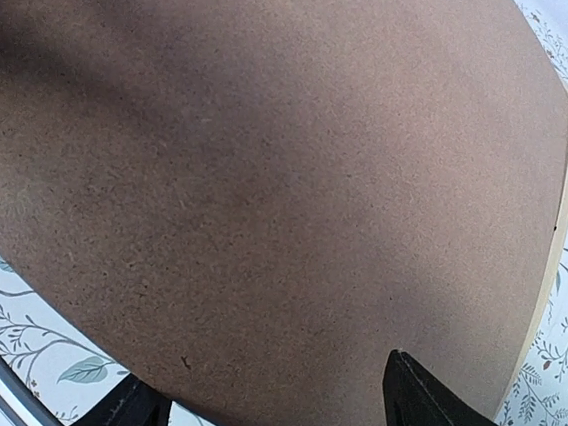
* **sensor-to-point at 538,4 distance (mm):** 358
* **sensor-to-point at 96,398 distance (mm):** 153
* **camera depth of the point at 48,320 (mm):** 157
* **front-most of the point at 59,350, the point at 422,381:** point at 422,381
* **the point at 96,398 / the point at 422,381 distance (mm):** 172
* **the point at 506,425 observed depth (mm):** 195
